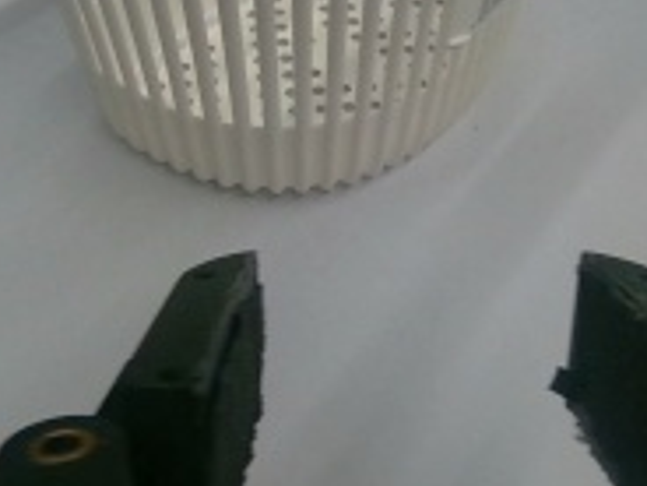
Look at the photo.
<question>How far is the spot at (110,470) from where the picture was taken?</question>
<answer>7 cm</answer>
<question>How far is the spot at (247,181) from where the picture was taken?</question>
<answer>22 cm</answer>
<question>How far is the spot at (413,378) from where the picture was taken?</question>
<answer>19 cm</answer>
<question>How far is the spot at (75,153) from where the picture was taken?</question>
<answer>24 cm</answer>
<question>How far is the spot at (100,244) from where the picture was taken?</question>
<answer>22 cm</answer>
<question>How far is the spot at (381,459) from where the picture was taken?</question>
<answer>18 cm</answer>
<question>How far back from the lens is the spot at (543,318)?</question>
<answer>21 cm</answer>
